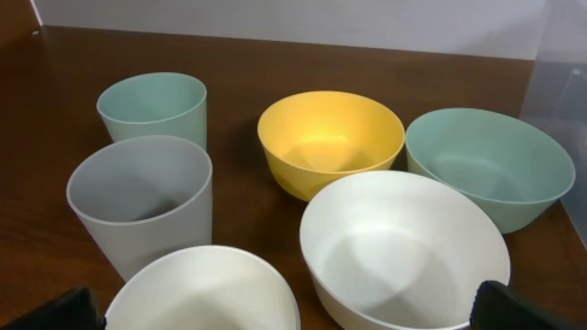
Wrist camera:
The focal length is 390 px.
If the gripper moves 24 centimeters in the direction it points, is it still short of the white cup @ (138, 193), or not?
Options: No | Yes
No
The gripper needs to line up with the white cup @ (138, 193); what side-to-side move does that take?
Options: 10.1 centimeters to the right | 10.1 centimeters to the left
10.1 centimeters to the left
